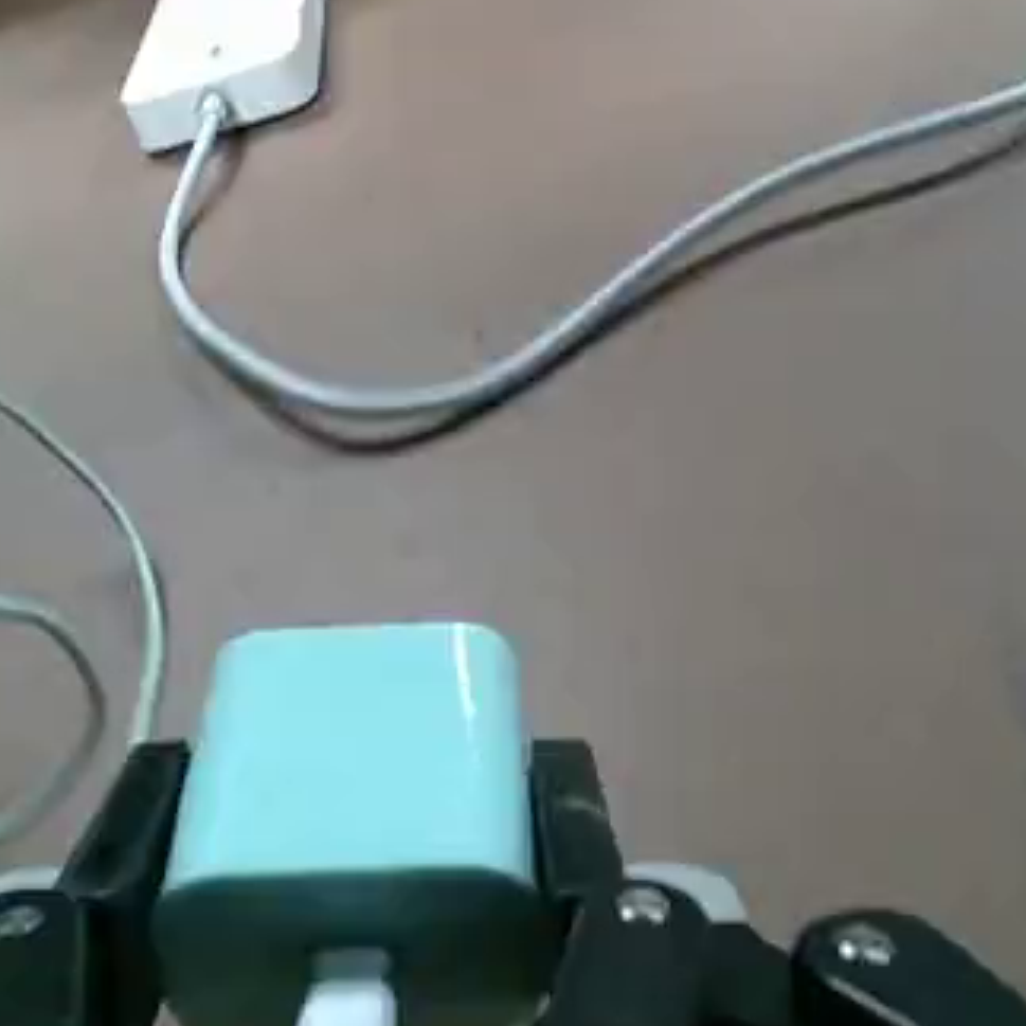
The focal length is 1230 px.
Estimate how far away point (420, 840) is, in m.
0.128
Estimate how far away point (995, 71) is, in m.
0.417
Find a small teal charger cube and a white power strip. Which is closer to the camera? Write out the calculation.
Small teal charger cube: pixel (357, 802), depth ≈ 13.3 cm
White power strip: pixel (236, 30), depth ≈ 59.2 cm
Depths: 13.3 < 59.2
Answer: small teal charger cube
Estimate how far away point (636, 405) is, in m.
0.339
